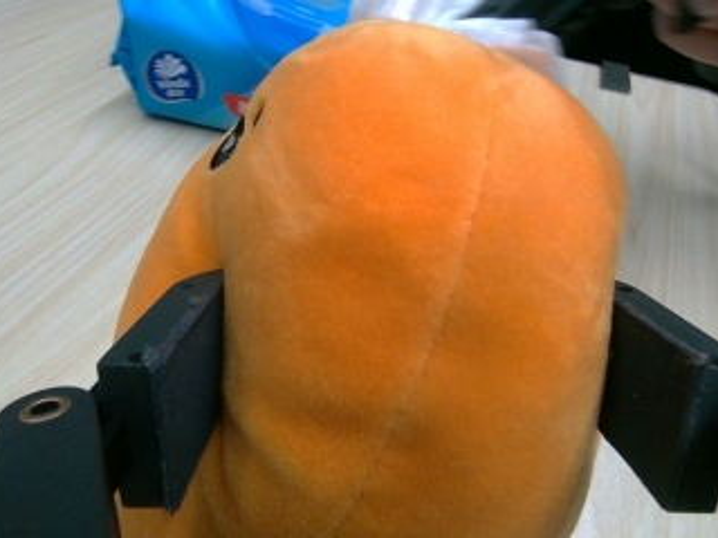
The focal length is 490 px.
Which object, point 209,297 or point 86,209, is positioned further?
point 86,209

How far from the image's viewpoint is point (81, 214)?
226mm

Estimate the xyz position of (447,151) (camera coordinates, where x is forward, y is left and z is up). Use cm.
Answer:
(6.5, -1.2, 1.6)

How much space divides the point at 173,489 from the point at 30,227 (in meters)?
0.201

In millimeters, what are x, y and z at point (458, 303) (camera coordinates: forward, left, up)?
(64, -13, -5)

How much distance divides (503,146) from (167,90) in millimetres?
244

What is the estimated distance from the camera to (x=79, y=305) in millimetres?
190

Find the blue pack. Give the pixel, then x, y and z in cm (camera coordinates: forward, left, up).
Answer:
(205, 57), at (24.2, 7.7, 10.7)

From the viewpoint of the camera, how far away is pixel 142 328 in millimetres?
69

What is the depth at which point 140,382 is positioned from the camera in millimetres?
62

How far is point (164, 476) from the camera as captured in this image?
0.214 ft

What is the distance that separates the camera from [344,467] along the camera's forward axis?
66 millimetres

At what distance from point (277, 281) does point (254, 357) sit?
13mm

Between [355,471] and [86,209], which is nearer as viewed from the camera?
[355,471]

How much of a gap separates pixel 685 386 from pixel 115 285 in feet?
0.643

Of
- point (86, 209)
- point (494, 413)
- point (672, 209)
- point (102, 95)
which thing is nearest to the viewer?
point (494, 413)

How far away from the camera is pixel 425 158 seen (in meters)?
0.065

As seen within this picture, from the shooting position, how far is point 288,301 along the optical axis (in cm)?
6.8
